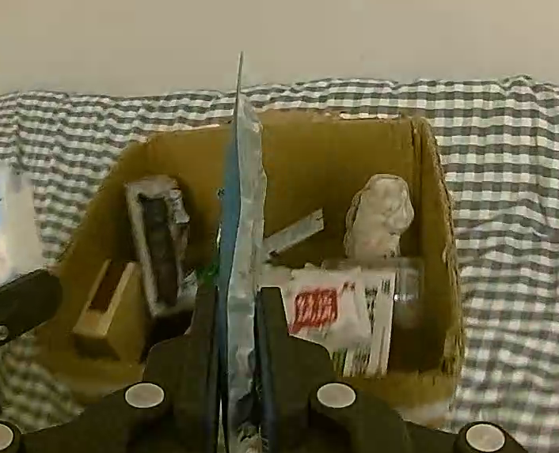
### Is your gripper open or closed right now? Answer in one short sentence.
It is closed on a thin, flat item held between its fingers.

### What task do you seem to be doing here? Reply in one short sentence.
I seem to be moving a thin, flat packet into or out of a cardboard box of assorted items.

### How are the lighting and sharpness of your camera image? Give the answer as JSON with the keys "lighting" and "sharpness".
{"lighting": "dim to moderate, with a warm tint", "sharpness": "somewhat soft and blurry"}

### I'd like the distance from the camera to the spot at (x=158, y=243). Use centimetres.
about 39.7 centimetres

